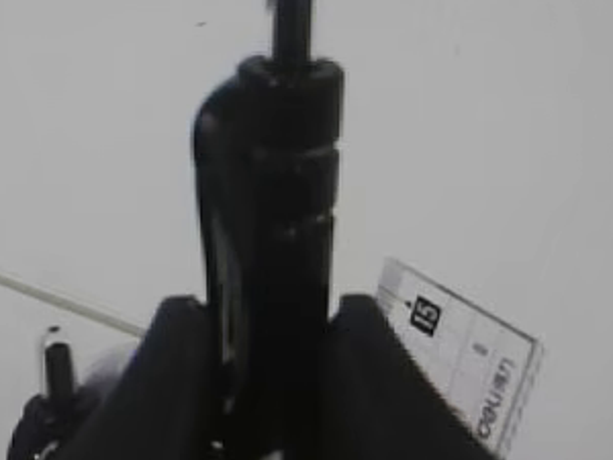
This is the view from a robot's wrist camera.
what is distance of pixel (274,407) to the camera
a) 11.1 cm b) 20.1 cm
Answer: a)
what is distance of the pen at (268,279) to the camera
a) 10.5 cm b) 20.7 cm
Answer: a)
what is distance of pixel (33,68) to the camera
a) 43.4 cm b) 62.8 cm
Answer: a)
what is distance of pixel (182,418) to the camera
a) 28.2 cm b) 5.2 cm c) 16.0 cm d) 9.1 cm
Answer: d)
